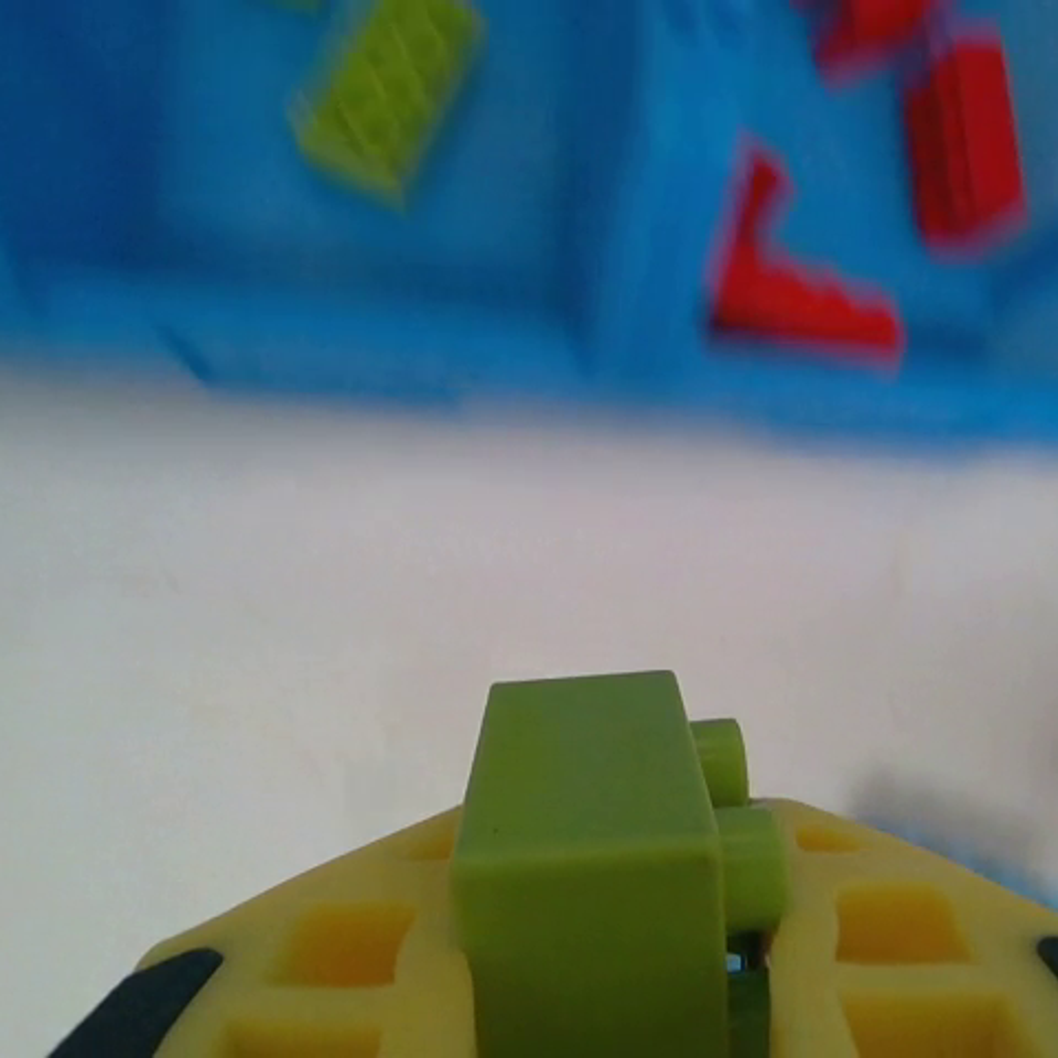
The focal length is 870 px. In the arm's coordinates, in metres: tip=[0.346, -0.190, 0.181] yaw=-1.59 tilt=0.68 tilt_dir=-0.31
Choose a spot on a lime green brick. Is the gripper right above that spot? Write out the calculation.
Lime green brick: pixel (605, 882)
Spot straight below the gripper: (499, 759)
Gap right in the picture ≈ -0.009 m (as if seen from straight overhead; perspective puts the point's pixel right of the landing spot)
Gap up in the picture ≈ 0.004 m
Picture right, in the arm's axes = (cos(yaw), sin(yaw)) = (cos(-1.59), sin(-1.59)) = (-0.019, -1.000)
Picture up, in the arm's axes = (-sin(yaw), cos(yaw)) = (1.000, -0.019)
Move = gap right × picture right + gap up × picture up = -0.009 × (-0.019, -1.000) + 0.004 × (1.000, -0.019) = (0.004, 0.009) m
Goal = tip + move = (0.346, -0.190) + (0.004, 0.009) = (0.350, -0.181) m
Distance to move = √(0.004² + 0.009²) = 0.010 m
Lined up (within 0.02 m)? 0.010 < 0.02, so yes
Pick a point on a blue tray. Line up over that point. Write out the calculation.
Blue tray: pixel (115, 199)
Spot straight below the gripper: (499, 759)
Gap right in the picture ≈ -0.112 m
Gap up in the picture ≈ 0.157 m
Picture right, in the arm's axes = (cos(yaw), sin(yaw)) = (cos(-1.59), sin(-1.59)) = (-0.019, -1.000)
Picture up, in the arm's axes = (-sin(yaw), cos(yaw)) = (1.000, -0.019)
Move = gap right × picture right + gap up × picture up = -0.112 × (-0.019, -1.000) + 0.157 × (1.000, -0.019) = (0.159, 0.109) m
Goal = tip + move = (0.346, -0.190) + (0.159, 0.109) = (0.505, -0.081) m
Distance to move = √(0.159² + 0.109²) = 0.193 m
Lined up already (within 0.02 m)? 0.193 ≥ 0.02, so no
